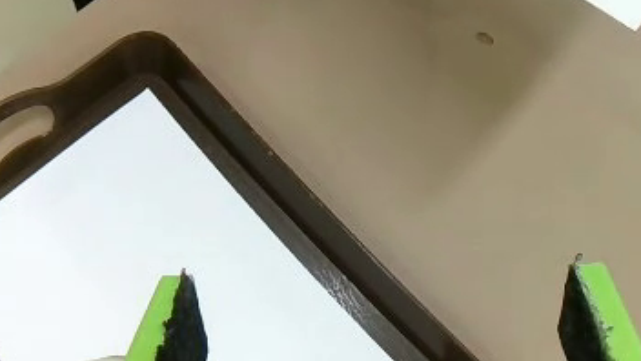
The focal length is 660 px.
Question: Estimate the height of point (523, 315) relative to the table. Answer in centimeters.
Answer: About 0.0 cm.

